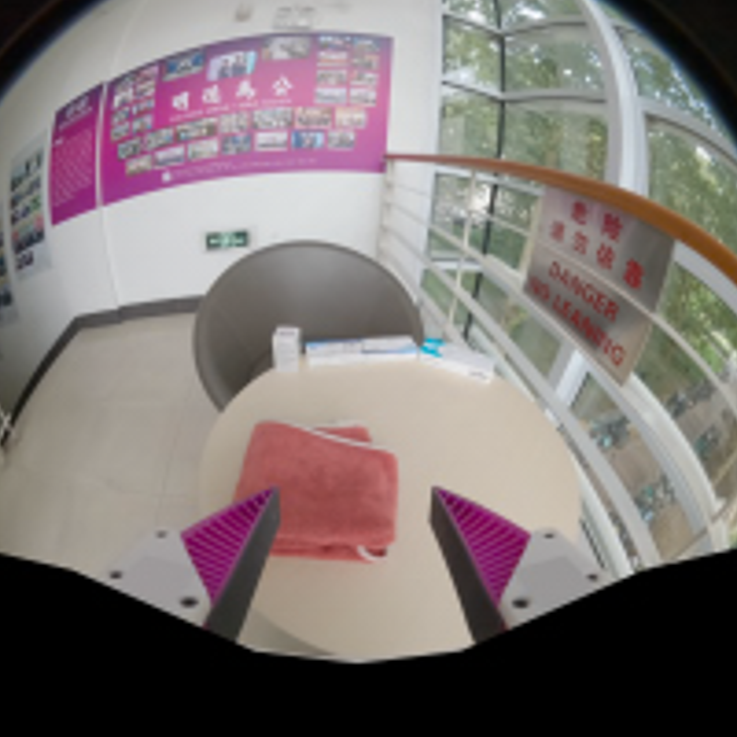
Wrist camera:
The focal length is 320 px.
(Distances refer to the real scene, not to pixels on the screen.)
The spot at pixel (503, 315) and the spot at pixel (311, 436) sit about 2.412 meters from each other.
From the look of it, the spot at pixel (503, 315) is 2.462 meters from the camera.
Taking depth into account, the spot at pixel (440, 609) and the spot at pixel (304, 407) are 0.370 meters apart.
